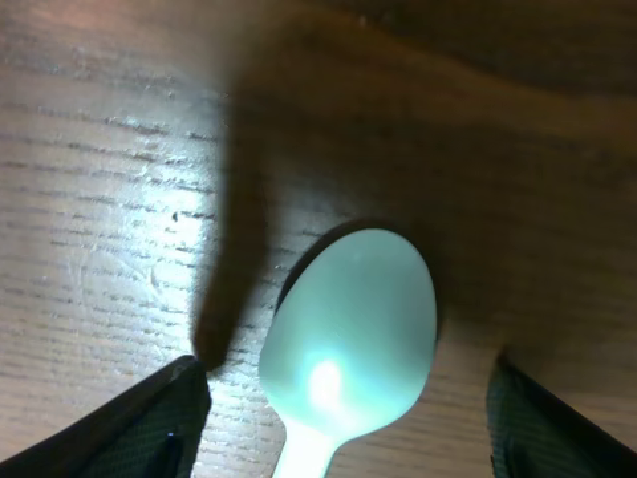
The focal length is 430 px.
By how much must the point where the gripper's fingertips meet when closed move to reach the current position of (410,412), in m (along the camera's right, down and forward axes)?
(0.017, 0.007, 0.007)

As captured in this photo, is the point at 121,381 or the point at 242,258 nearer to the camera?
the point at 242,258

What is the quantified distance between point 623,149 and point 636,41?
17 mm

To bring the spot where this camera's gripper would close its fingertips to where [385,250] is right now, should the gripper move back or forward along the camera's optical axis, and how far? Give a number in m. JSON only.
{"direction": "back", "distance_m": 0.017}

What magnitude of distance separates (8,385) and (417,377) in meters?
0.101

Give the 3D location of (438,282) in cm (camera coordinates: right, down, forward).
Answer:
(2.4, 0.8, 8.4)

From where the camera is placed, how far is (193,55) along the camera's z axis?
69 mm

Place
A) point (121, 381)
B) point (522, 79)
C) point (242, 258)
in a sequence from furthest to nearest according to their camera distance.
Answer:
point (121, 381) > point (242, 258) > point (522, 79)

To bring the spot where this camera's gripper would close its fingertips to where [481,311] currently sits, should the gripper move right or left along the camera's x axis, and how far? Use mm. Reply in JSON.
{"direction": "right", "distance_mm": 28}

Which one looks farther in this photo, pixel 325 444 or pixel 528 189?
pixel 325 444

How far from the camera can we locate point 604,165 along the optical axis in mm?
70

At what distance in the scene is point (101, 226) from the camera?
0.281ft

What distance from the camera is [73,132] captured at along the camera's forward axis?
77mm

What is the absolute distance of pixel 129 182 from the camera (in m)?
0.081

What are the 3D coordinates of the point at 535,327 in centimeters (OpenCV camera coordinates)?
(4.5, 1.8, 8.6)

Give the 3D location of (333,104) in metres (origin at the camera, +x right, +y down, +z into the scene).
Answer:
(0.003, -0.022, 0.070)

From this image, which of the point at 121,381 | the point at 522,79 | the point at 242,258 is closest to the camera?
the point at 522,79

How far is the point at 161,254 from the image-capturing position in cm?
8.8

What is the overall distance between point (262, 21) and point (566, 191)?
0.058m

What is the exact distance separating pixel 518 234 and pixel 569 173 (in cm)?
1.4

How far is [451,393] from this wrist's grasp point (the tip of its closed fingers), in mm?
26

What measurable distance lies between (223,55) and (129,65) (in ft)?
0.052

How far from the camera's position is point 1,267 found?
0.093 m

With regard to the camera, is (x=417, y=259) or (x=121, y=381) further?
(x=121, y=381)

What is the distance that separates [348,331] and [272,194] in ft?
0.096

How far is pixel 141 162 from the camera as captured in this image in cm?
7.9

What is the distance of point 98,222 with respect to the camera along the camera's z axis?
0.086m
